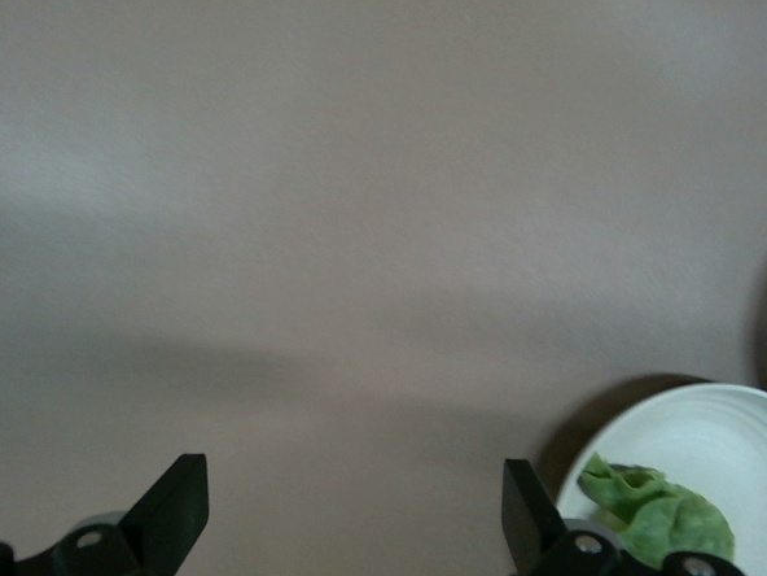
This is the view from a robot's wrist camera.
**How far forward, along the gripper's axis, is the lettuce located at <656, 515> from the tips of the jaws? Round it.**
0.13 m

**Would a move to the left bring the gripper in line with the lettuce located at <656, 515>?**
No

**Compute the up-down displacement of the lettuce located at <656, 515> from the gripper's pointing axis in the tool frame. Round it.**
0.09 m down

